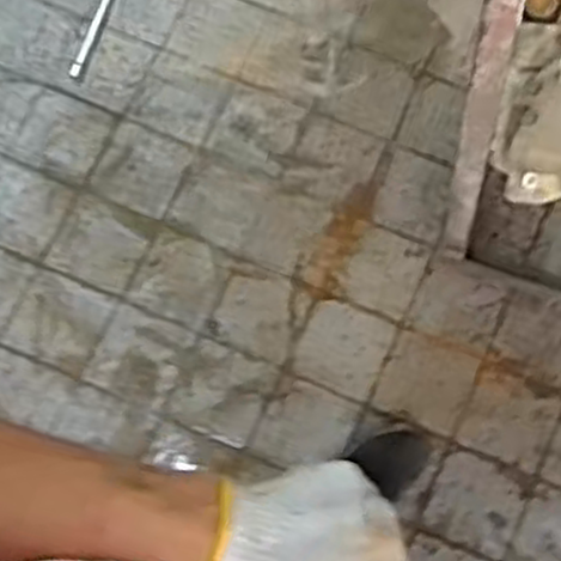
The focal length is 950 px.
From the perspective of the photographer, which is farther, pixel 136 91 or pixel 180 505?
pixel 136 91

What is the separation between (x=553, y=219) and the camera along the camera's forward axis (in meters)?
1.686

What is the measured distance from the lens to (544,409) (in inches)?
61.66

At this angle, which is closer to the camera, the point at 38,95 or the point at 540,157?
the point at 540,157

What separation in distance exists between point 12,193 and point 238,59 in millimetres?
482

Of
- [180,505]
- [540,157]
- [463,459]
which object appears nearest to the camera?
[180,505]

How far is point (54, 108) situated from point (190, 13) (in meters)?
0.315

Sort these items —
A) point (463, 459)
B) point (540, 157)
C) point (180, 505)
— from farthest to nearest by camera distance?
point (463, 459) → point (540, 157) → point (180, 505)

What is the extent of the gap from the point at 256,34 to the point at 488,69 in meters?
0.885

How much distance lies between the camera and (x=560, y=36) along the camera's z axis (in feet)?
4.357

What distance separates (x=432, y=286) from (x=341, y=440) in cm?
31.3

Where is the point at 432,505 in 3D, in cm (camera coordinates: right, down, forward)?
(25.2, 37.4, 154.0)

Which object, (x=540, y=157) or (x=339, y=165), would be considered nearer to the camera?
(x=540, y=157)

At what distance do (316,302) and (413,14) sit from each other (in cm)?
60.0

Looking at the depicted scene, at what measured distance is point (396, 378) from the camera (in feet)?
5.314

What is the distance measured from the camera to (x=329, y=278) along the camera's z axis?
168.5 cm

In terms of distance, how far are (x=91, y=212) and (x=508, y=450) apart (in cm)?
85.8

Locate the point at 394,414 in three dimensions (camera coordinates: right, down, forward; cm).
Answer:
(19.5, 23.0, 160.6)

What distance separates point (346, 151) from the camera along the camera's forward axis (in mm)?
1763

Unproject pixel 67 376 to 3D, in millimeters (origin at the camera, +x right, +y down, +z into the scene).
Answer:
(-363, 167, 1675)

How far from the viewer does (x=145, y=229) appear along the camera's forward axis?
1753 mm

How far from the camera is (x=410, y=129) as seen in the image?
5.802ft

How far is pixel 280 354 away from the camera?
5.413 ft
